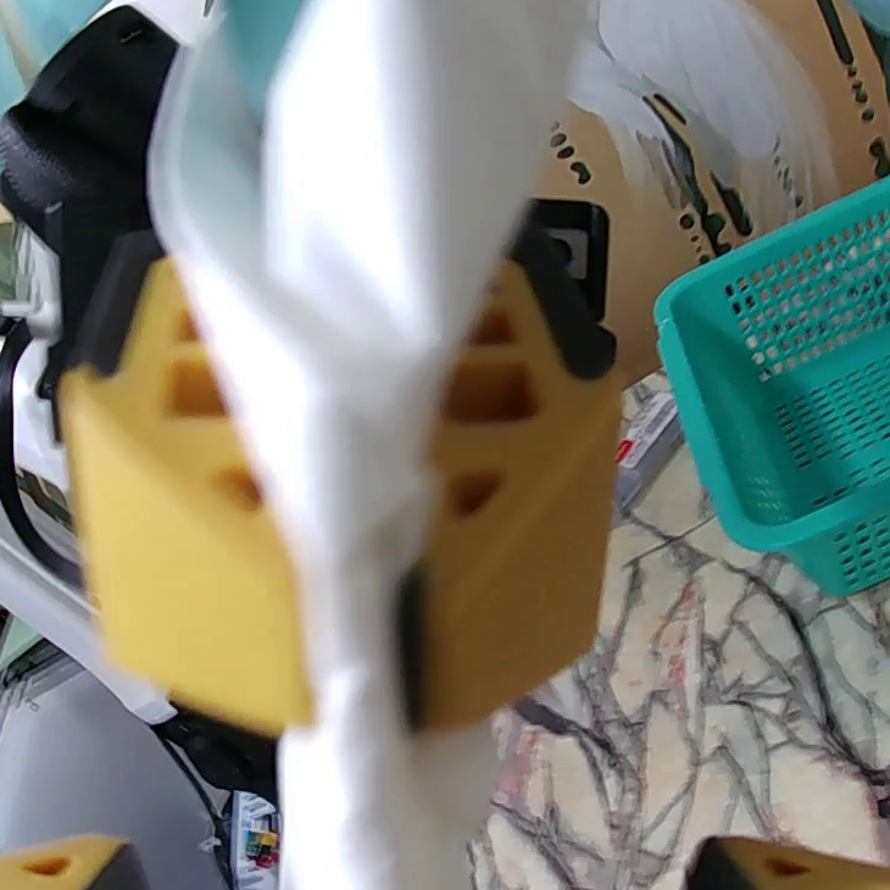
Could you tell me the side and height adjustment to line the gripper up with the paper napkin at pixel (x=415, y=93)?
Left by 0.1in, up by 3.1in.
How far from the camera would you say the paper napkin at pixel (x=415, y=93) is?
2.3in.
